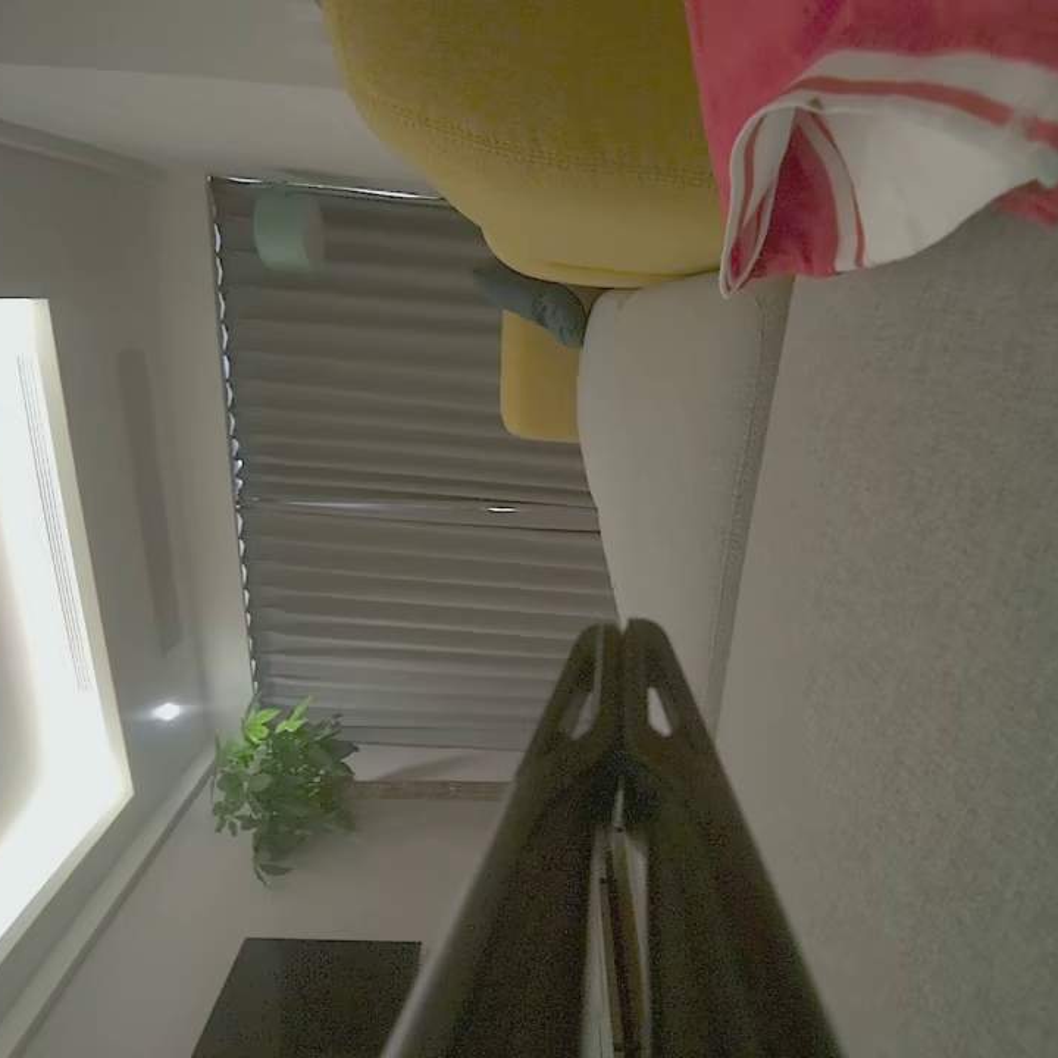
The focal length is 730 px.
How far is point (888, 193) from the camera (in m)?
0.198
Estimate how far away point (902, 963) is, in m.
0.219
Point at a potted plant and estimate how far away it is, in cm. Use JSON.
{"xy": [279, 779], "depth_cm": 340.8}
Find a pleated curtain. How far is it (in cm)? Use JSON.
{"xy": [409, 485], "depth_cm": 382.2}
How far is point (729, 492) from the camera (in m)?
0.630
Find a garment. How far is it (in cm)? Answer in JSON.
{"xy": [922, 102], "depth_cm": 14.0}
